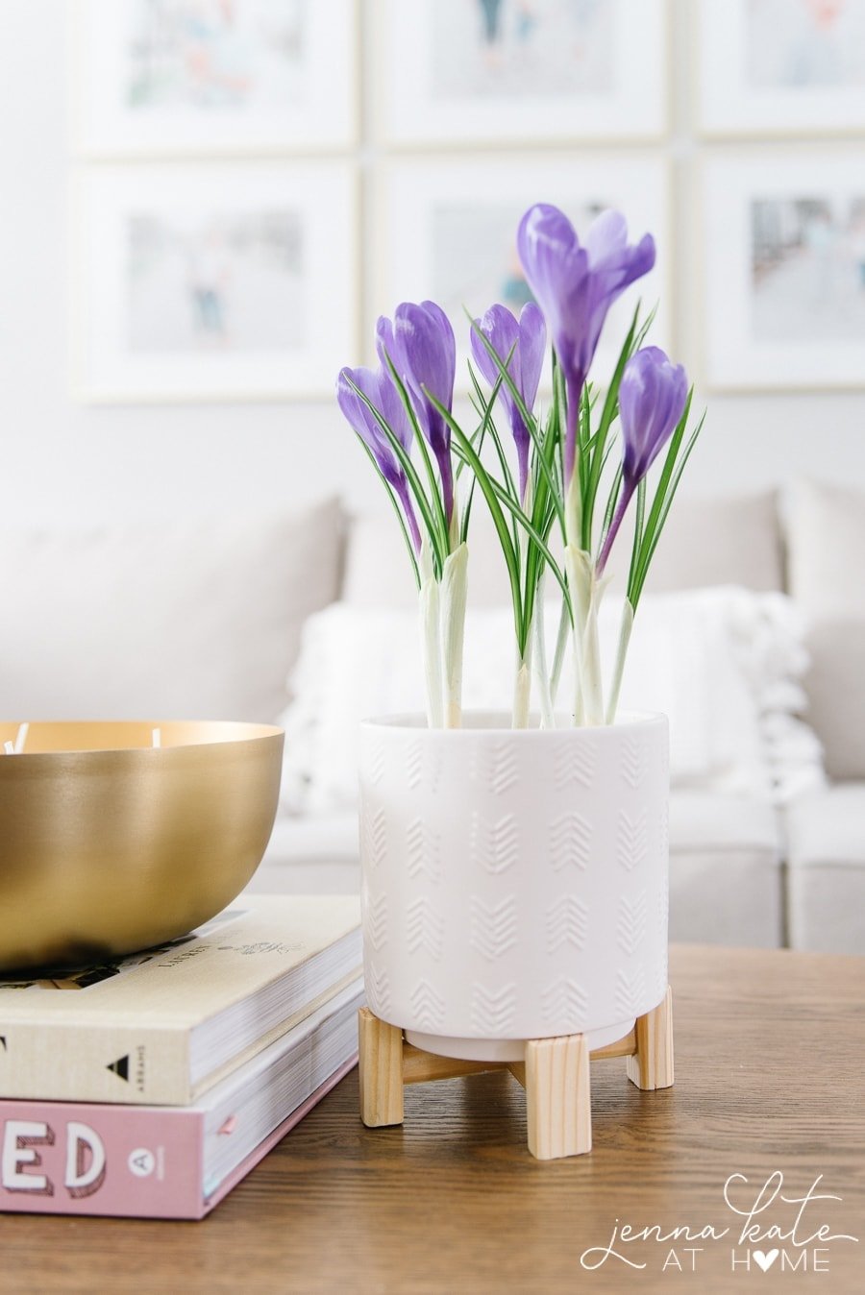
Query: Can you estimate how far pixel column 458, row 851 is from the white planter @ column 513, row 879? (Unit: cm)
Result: Approximately 2.5 cm.
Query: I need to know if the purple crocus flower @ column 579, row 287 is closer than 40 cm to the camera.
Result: No.
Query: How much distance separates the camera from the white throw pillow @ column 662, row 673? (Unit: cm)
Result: Approximately 175.9 cm.
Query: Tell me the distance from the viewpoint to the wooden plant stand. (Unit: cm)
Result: Approximately 69.4 cm.
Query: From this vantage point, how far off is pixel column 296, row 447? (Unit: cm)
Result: Approximately 251.8 cm.
